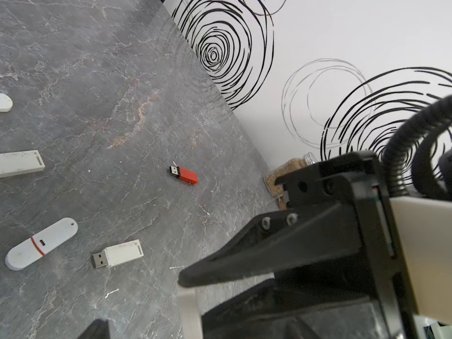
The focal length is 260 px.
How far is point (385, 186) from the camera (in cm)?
12.7
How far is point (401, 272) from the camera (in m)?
0.118
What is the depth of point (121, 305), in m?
0.244
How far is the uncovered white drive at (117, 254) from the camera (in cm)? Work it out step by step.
Real size: about 5.2 cm
Edges: (92, 262), (141, 248)
Apparent size = sqrt((141 - 92)^2 + (262 - 248)^2) = 51 px
Depth = focal length * real size / apparent size = 260 * 5.2 / 51 = 26.5 cm
